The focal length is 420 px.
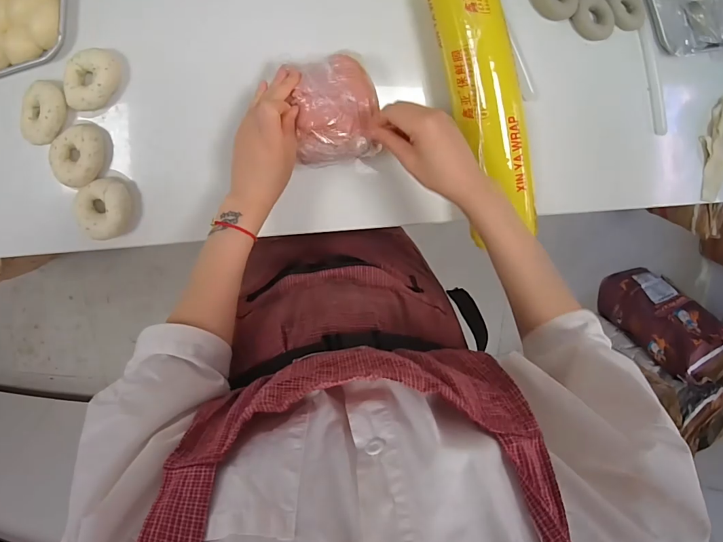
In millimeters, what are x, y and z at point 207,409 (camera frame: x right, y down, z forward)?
(-118, 111, 300)

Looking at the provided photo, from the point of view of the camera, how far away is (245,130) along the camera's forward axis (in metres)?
0.406

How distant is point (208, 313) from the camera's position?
1.221 feet

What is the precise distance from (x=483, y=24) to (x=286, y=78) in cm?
24.5

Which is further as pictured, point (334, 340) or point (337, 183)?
point (337, 183)

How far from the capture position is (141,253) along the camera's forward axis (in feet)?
4.103

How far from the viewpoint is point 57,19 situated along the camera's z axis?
0.370m

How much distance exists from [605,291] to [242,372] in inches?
67.93

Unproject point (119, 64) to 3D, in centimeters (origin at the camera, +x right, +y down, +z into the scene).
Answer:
(-30.7, -26.3, 42.2)

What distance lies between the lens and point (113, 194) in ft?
1.521

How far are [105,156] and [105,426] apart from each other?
374 millimetres

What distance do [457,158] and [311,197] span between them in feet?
0.804

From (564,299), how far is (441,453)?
0.770ft

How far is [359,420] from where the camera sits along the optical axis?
0.249 m

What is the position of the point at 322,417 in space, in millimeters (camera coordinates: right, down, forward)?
(-23, 94, 255)

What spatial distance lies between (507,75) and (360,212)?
0.277 meters

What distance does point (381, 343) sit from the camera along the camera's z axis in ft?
1.313

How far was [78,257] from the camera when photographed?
1.196 metres

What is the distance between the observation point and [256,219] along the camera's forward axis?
0.428 m
